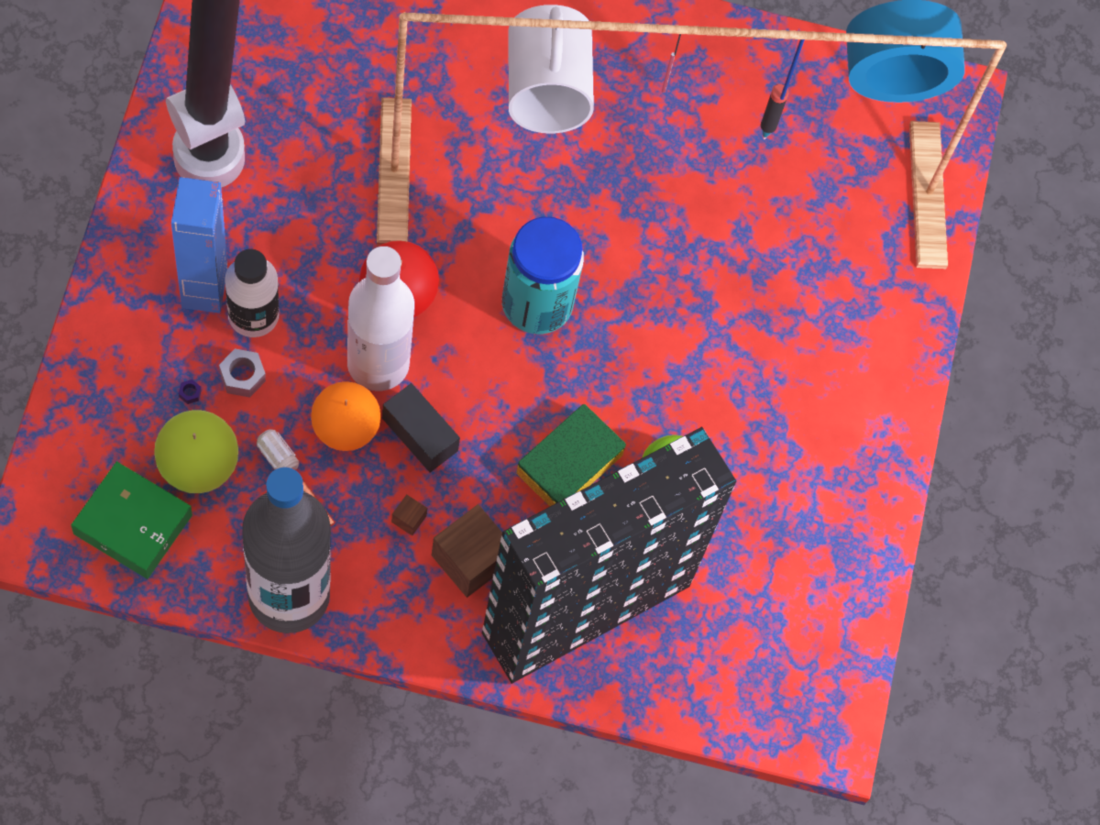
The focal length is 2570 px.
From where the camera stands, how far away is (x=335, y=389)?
2.405m

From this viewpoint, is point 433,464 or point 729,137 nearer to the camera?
point 433,464

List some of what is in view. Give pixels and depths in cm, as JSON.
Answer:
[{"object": "box", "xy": [604, 554], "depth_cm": 212.1}, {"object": "sponge", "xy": [571, 456], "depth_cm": 242.7}]

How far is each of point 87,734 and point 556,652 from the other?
1035 millimetres

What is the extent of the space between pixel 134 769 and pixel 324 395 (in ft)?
3.125

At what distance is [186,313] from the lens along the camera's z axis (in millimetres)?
2479

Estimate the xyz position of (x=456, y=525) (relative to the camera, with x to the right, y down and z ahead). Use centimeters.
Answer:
(-8.7, 10.4, 236.7)

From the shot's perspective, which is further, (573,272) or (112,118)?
(112,118)

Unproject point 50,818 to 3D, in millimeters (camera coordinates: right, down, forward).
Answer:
(-612, 497, 3152)

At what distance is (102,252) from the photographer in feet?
8.186

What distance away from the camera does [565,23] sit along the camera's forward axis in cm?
227.2

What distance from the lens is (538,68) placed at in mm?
2308

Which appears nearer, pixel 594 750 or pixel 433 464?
pixel 433 464

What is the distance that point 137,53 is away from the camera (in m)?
3.544

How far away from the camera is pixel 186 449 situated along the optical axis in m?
2.355

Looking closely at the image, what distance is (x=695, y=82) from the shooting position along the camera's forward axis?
8.589 ft

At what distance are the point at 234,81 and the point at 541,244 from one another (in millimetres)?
398

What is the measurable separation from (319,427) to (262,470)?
0.242 feet
